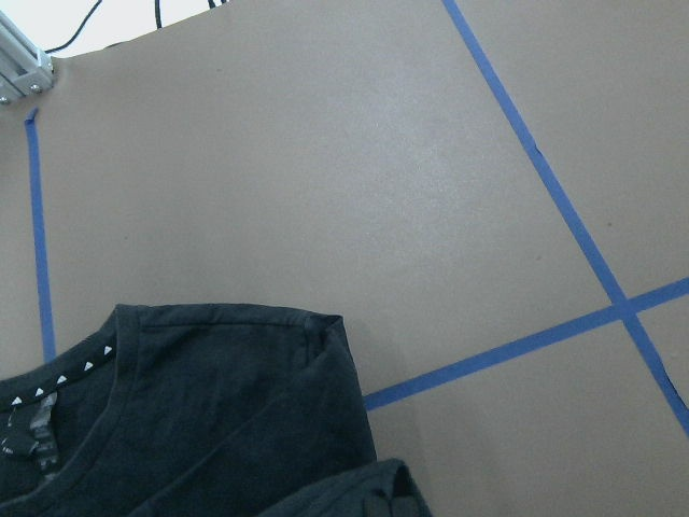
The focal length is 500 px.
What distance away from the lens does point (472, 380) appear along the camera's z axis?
32.3cm

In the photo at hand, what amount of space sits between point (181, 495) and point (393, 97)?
1.104 ft

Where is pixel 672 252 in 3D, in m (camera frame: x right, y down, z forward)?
(0.219, -0.003, 0.334)

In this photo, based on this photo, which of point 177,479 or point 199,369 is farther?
point 199,369

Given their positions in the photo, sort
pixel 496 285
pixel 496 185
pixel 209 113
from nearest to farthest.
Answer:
pixel 496 285, pixel 496 185, pixel 209 113

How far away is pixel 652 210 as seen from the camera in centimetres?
34.7

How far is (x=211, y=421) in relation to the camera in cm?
33.8

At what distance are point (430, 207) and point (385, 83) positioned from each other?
0.124m

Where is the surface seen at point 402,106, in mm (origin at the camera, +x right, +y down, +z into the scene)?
(46, -125, 411)

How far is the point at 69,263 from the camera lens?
0.403 metres

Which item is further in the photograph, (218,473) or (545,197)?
(545,197)

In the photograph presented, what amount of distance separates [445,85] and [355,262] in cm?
17.0

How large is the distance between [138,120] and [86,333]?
195 mm

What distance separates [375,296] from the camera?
35.5 centimetres

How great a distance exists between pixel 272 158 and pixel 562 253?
234mm

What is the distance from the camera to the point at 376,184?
388 millimetres

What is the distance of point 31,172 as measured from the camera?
0.444 m

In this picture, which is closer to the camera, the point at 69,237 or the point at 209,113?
the point at 69,237

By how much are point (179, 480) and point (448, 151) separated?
0.998 ft

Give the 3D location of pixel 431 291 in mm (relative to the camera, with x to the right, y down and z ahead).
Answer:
(60, 24, 350)

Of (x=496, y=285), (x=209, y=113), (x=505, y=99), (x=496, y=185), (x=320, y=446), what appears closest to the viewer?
(x=320, y=446)

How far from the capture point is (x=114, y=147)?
0.440 metres

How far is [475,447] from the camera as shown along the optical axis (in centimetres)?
30.8
